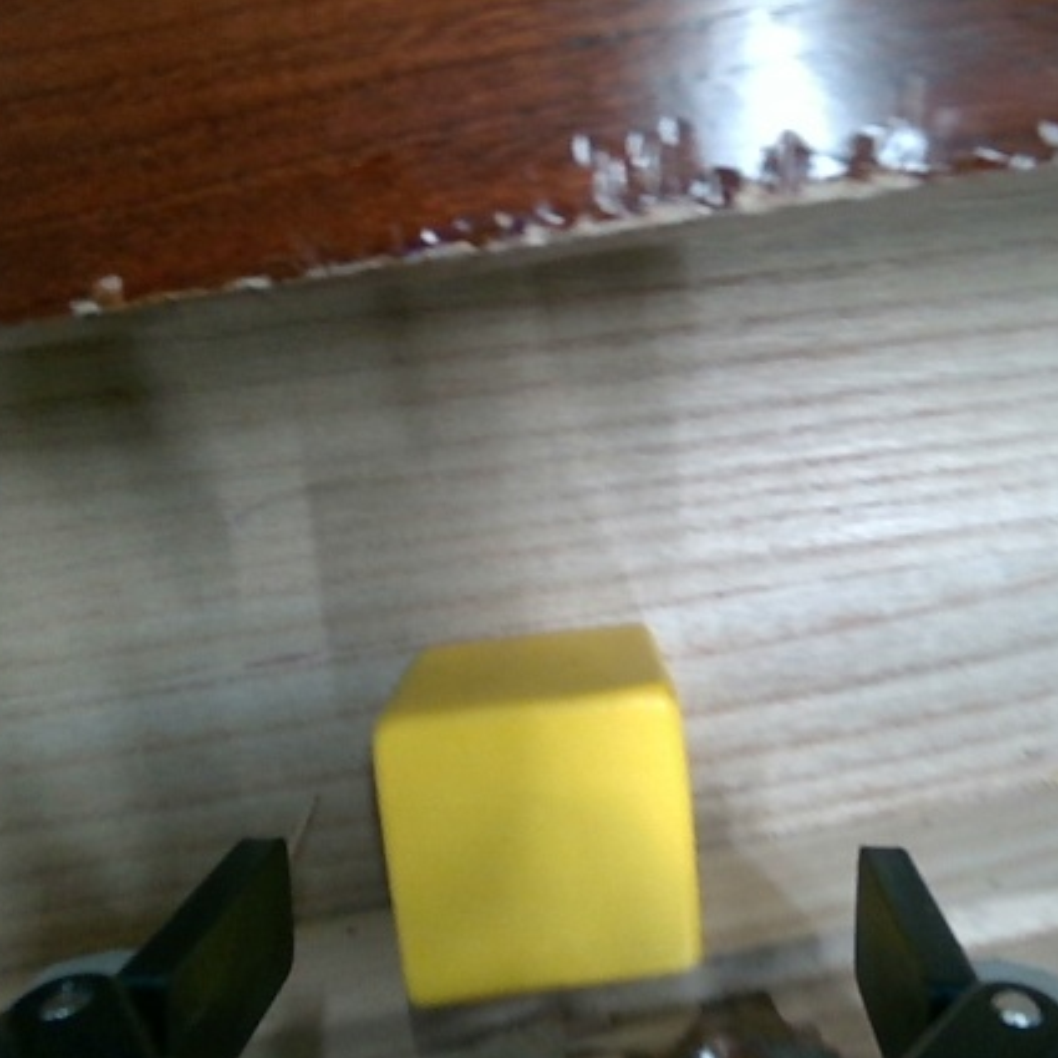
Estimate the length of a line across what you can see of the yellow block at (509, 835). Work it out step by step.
Actual span: about 4.9 cm
Endpoints: (385, 853), (693, 809)
Apparent span = sqrt((693 - 385)^2 + (853 - 809)^2) = 311 px
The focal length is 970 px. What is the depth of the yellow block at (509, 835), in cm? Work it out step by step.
Depth = focal length * actual span / apparent span = 970 * 4.9 / 311 = 15.3 cm
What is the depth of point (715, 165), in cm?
10.7
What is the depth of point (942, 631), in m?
0.21
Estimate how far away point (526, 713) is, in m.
0.15
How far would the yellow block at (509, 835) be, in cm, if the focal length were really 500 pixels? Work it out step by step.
Depth = focal length * actual span / apparent span = 500 * 4.9 / 311 = 7.9 cm
